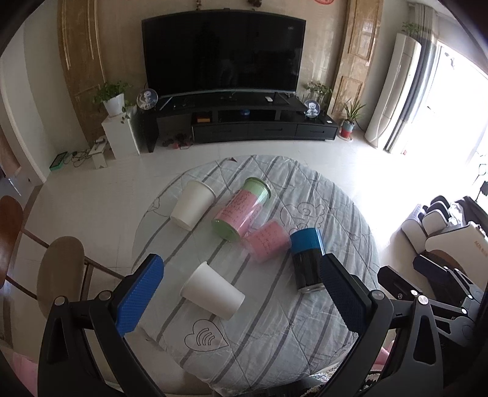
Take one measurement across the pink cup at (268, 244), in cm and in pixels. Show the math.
Physical span ≈ 5.5 cm
Opposite edges: (259, 228), (275, 254)
Span in the image = √((275 - 259)² + (254 - 228)²) = 31 px
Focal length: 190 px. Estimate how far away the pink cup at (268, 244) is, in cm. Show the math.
Depth = focal length × physical span / span in the image = 190 × 5.5 / 31 = 33.7 cm
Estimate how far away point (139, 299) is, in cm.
7.5
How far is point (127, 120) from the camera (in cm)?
132.5
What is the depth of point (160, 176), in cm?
146.4
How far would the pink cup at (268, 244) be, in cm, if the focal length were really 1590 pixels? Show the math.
Depth = focal length × physical span / span in the image = 1590 × 5.5 / 31 = 282.1 cm
